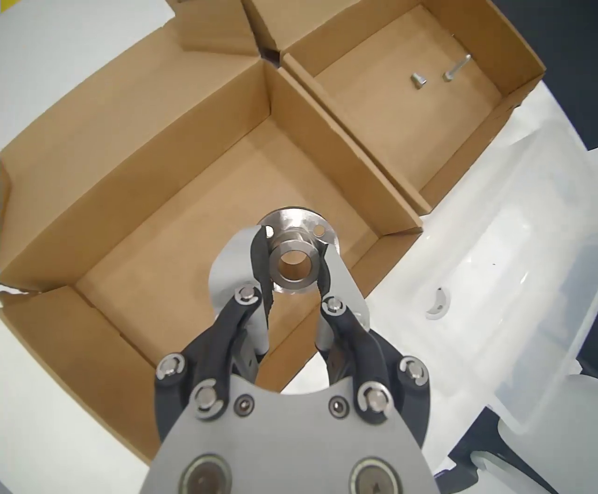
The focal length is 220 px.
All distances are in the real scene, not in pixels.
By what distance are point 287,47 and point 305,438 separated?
28.9 cm

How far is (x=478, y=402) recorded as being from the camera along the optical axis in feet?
0.954

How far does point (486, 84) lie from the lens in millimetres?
322

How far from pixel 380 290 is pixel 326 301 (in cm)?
20.8

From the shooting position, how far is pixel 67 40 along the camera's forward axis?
0.319 m

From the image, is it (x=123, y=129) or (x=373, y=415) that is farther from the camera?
(x=123, y=129)

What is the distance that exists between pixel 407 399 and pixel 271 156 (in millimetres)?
259

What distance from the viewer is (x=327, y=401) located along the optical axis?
6.0cm

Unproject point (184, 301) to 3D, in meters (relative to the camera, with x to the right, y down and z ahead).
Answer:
(-0.115, 0.055, 0.238)

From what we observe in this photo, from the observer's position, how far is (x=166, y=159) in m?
0.209

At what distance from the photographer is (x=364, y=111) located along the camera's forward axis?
0.943 ft

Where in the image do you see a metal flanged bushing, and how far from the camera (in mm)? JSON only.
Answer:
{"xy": [293, 269], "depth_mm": 132}

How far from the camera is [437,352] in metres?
0.284

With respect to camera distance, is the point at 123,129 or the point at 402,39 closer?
the point at 123,129

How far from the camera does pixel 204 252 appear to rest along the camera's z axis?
24.5 cm

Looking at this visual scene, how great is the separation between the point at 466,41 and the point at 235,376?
1.719 feet

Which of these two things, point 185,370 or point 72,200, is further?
point 72,200

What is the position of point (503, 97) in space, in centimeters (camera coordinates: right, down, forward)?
(34.1, -24.5, 32.4)
